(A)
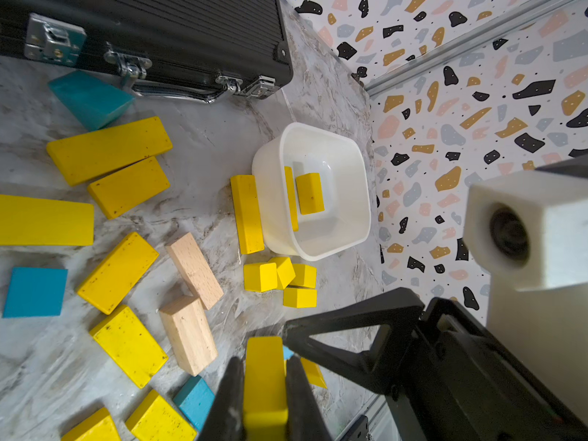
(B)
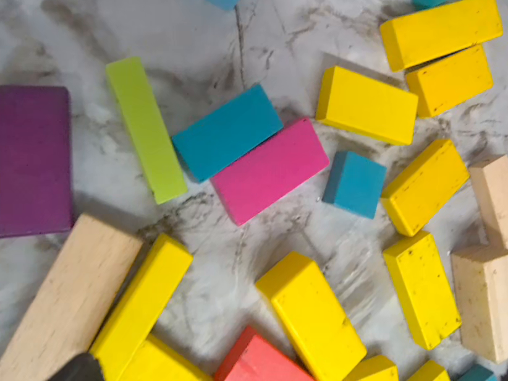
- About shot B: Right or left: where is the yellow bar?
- Right
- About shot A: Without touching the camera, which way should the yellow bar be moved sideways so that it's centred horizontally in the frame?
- Right
